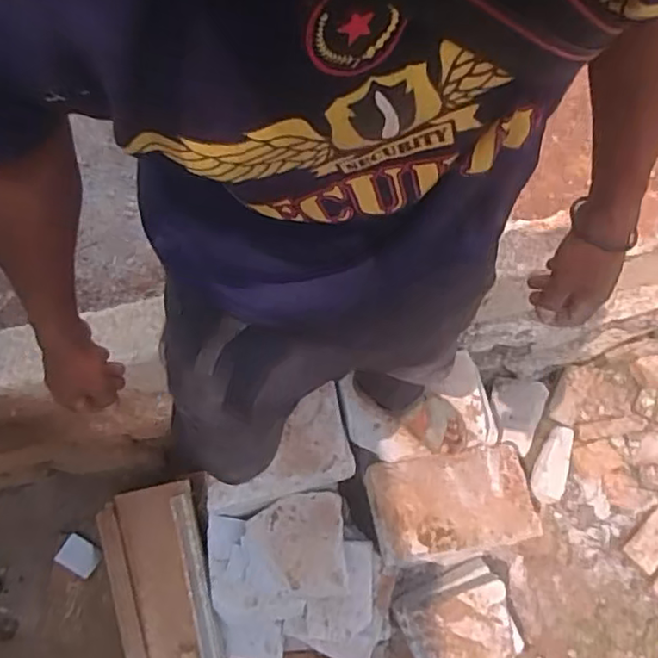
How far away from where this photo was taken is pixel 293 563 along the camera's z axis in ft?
4.570

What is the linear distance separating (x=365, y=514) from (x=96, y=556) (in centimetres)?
74.0

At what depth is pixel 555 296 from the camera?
0.618 metres

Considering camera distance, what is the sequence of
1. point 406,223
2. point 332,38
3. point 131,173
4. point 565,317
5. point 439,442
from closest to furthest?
point 332,38 → point 406,223 → point 565,317 → point 439,442 → point 131,173

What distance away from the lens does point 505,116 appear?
29.7 cm

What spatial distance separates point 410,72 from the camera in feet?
0.814

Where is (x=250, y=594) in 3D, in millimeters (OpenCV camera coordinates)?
(-177, 576, 1444)

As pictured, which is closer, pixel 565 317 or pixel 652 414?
pixel 565 317

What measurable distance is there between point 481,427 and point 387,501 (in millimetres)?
257

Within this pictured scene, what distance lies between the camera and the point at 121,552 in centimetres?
155.7

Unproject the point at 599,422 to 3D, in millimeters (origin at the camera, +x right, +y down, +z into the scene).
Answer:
(764, 259, 1900)

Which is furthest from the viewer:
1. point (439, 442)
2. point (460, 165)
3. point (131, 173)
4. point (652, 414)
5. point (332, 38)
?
point (652, 414)

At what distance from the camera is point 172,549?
157.0 centimetres

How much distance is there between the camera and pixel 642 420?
1903 millimetres

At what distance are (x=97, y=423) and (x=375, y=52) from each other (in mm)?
1359

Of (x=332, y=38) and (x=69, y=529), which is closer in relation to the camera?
(x=332, y=38)

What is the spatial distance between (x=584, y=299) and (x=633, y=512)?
1.471 m

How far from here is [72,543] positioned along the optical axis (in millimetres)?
1720

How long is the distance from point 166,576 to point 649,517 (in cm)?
129.2

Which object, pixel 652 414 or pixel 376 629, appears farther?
pixel 652 414

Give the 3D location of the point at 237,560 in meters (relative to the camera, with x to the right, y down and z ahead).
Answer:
(-0.208, 0.509, 1.459)

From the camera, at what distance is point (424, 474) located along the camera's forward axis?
4.820 ft

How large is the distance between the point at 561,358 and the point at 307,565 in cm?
86.2
